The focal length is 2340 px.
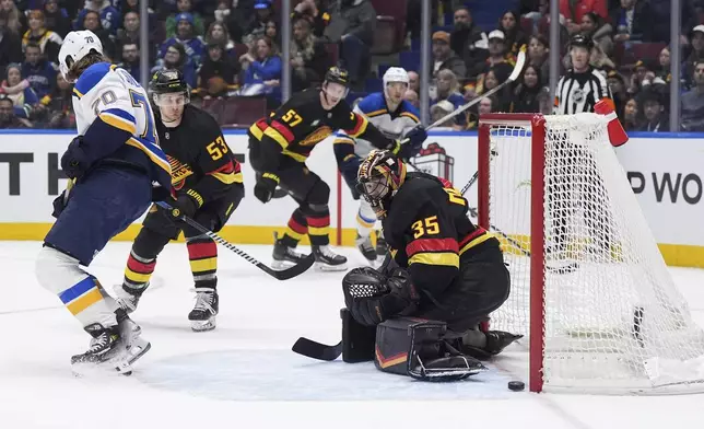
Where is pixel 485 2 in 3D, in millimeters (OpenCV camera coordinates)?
(931, -1470, 16266)

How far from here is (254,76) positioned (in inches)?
652

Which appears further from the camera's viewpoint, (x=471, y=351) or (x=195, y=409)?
(x=471, y=351)

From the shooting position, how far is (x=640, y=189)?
14.1 m

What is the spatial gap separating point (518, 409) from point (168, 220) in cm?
307

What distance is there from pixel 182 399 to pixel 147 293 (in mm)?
4715

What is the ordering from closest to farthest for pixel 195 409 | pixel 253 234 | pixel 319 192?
pixel 195 409, pixel 319 192, pixel 253 234

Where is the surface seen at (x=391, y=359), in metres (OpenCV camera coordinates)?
(0.13, 0.47, 7.64)

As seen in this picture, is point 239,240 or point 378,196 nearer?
point 378,196

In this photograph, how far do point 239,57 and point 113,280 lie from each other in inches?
163

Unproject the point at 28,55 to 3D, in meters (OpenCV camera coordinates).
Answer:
(-2.37, -1.17, 17.17)

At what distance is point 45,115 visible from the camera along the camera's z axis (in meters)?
16.8

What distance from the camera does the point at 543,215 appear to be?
7141mm

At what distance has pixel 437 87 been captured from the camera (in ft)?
52.6

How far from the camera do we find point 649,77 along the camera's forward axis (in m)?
14.9

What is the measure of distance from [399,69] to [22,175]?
371 cm

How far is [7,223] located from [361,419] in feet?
33.6

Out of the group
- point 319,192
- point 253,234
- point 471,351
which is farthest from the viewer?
point 253,234

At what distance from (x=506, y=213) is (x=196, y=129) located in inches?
87.7

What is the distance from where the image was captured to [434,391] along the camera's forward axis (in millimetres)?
7242

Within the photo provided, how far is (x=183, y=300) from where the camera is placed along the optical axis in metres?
11.4

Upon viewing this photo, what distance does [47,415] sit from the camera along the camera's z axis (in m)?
6.69

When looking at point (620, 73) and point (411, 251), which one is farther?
point (620, 73)
